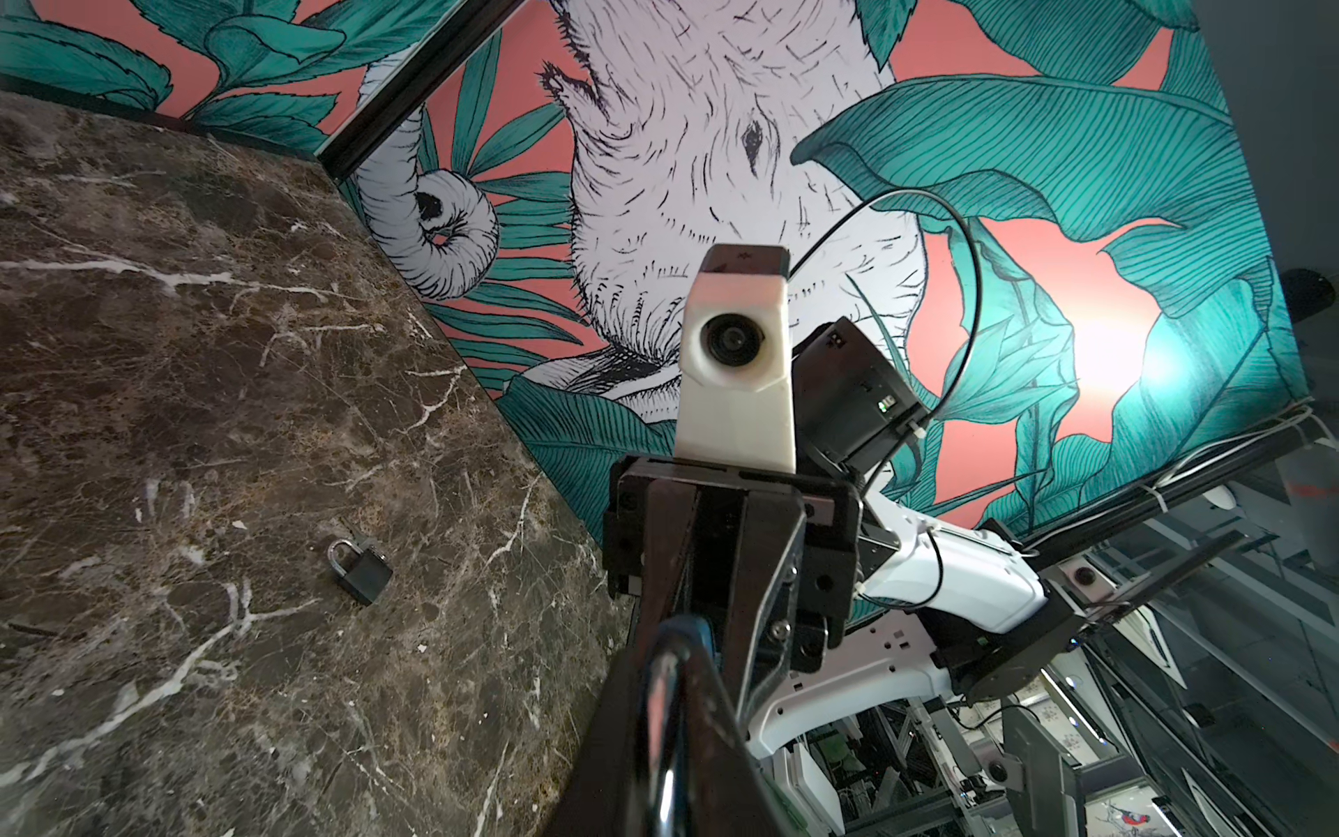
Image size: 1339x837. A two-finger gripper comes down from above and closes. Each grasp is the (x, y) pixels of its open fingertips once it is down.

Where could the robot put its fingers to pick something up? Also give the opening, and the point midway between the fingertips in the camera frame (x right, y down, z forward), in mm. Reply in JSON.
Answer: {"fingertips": [[331, 598], [372, 545]], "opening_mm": 54, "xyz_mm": [-234, 121, 364]}

